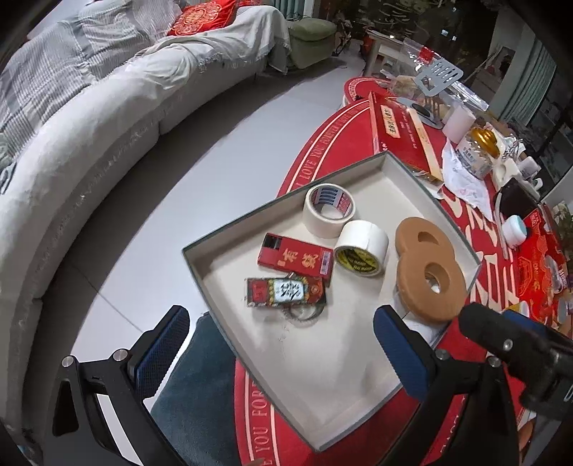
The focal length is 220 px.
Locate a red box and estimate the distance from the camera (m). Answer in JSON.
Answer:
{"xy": [295, 258], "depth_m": 0.203}

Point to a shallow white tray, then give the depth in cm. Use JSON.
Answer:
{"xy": [321, 362], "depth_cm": 17.3}

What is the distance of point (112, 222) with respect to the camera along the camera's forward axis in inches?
26.64

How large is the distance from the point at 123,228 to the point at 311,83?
61.67 inches

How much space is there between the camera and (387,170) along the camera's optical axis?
278 mm

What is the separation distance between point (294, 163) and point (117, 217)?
2.553 ft

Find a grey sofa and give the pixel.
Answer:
(107, 107)

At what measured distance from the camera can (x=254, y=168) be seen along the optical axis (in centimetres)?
85.4

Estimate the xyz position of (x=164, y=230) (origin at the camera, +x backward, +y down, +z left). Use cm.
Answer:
(-69.2, -5.0, 40.8)

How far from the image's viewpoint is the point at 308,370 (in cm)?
17.0

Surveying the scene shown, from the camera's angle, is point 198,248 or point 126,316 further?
point 126,316

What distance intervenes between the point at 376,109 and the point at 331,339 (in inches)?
16.56

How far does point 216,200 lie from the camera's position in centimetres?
76.3

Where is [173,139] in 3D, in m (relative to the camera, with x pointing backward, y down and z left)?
(-0.884, -0.504, 0.518)

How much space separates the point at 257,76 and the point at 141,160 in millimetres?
1102

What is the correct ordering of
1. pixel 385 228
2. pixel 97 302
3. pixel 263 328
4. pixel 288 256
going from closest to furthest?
pixel 263 328
pixel 288 256
pixel 385 228
pixel 97 302

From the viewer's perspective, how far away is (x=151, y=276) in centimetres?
61.8

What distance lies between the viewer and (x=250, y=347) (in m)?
0.18

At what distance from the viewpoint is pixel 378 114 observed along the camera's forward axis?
34.0cm

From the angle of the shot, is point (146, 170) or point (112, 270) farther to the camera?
point (146, 170)
